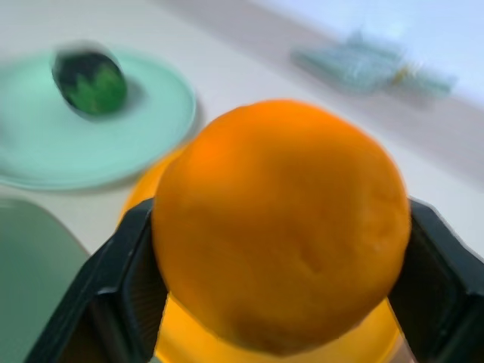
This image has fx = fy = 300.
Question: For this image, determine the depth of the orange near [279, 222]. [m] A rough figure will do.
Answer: It's about 0.06 meters away.

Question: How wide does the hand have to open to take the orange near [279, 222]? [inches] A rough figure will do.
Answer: 2 inches, roughly.

